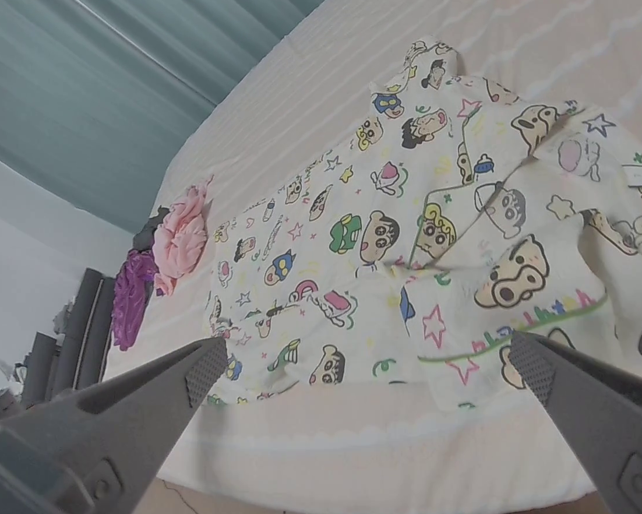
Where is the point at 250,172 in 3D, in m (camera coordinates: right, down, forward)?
(-0.159, -0.181, 0.643)

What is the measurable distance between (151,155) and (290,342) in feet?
6.80

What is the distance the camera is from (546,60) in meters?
0.21

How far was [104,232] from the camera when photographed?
2.38m

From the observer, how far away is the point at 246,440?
13.93 inches

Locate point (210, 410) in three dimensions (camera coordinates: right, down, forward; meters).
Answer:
(-0.162, 0.227, 0.424)

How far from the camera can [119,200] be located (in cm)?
220.4

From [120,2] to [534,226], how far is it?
194.2cm

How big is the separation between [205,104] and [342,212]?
166.6cm

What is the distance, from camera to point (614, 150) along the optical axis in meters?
0.14

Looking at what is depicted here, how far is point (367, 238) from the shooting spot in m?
0.31

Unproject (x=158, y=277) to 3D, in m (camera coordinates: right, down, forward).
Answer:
(-0.415, 0.063, 0.744)

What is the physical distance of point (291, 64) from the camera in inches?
31.33

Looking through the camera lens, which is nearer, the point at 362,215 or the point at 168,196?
the point at 362,215

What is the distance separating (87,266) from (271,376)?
271.0 cm

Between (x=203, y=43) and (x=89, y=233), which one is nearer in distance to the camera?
(x=203, y=43)

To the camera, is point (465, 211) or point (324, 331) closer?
point (465, 211)

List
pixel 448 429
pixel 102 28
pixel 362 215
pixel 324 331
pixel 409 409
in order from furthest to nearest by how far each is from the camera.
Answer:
pixel 102 28 → pixel 362 215 → pixel 324 331 → pixel 409 409 → pixel 448 429

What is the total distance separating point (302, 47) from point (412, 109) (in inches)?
27.64

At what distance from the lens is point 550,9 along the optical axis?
216 millimetres

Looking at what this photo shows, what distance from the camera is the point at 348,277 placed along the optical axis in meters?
0.31

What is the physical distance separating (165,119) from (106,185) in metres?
0.85

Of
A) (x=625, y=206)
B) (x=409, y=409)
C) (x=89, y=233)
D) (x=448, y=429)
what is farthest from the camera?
(x=89, y=233)
